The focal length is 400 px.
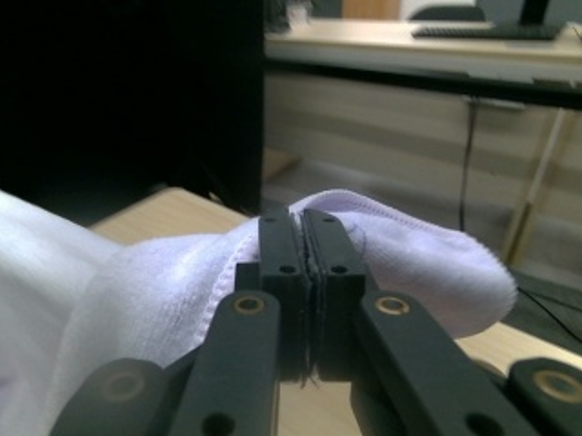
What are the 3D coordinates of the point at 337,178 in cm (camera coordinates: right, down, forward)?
(22.7, -19.5, 199.9)

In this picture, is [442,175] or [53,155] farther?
[442,175]

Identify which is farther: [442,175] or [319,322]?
[442,175]

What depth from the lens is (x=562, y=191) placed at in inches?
51.51

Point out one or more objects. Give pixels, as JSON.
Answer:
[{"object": "towel", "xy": [104, 300]}]

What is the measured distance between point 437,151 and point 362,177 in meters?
0.47

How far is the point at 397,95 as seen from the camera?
1444mm

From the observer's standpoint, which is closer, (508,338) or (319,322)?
(319,322)

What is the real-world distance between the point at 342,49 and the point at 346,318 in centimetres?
133.8

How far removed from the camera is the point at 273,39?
4.560 ft

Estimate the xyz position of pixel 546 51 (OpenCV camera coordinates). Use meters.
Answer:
(0.652, -0.427, 1.058)

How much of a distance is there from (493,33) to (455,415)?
1.43m

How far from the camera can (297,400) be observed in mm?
362

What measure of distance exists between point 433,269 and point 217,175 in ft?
3.98

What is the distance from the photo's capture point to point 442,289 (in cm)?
14.0

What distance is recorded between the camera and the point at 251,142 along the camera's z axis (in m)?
1.41

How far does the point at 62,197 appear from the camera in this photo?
2.836 ft

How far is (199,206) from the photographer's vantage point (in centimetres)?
66.3
